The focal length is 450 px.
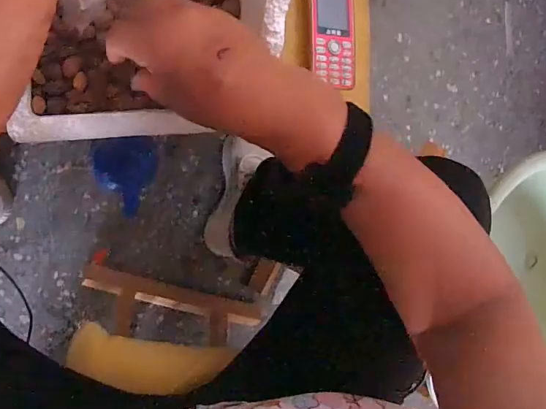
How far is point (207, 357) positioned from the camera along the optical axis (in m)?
0.48

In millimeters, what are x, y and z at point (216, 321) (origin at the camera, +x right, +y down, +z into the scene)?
(-95, 209, 777)

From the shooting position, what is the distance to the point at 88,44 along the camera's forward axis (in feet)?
1.08

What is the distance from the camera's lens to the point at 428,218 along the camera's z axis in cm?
28.9

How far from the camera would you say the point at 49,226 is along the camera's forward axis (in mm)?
670

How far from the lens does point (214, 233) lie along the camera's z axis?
0.76 meters

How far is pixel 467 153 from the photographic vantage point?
1.00m

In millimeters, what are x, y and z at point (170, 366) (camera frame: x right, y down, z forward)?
(-104, 176, 451)

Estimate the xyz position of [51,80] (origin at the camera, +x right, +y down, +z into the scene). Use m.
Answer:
(-0.174, -0.102, 0.319)

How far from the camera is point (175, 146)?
73.3 centimetres

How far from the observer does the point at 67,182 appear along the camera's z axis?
2.200 ft

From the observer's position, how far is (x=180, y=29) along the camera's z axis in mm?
269
